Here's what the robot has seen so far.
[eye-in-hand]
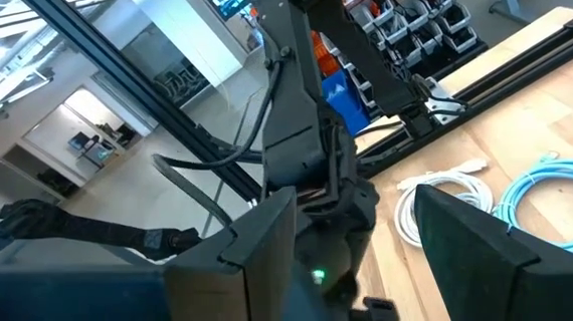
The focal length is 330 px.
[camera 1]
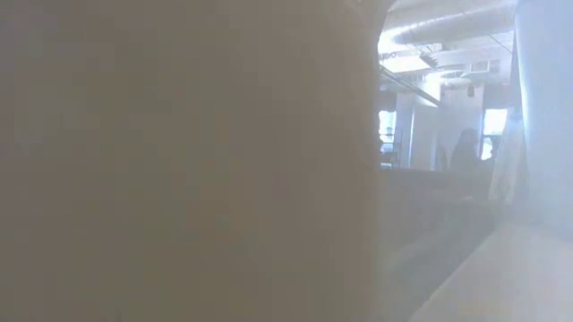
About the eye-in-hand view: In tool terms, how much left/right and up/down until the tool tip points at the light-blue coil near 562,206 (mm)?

Just 290 millimeters to the right and 160 millimeters down.

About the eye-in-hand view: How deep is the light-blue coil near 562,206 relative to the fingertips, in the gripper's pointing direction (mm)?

Estimated 254 millimeters.

